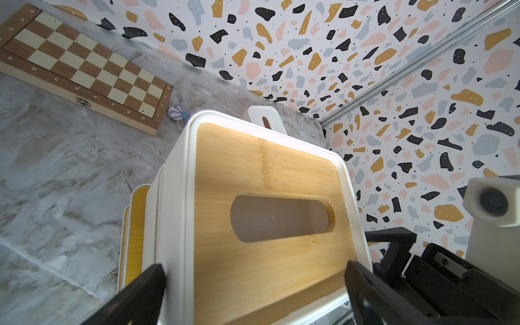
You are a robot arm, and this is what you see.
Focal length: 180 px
- Figure out whether the chessboard at (x=84, y=64) lies left or right of the hand.
- Should be left.
- Tell me whether the jaws would still fall short of the chessboard at (x=84, y=64) once pushed 20 cm along their axis.
- yep
- Does the robot need to move its hand up or down, as its camera sees things, to point at the chessboard at (x=84, y=64)?
- In the picture, up.
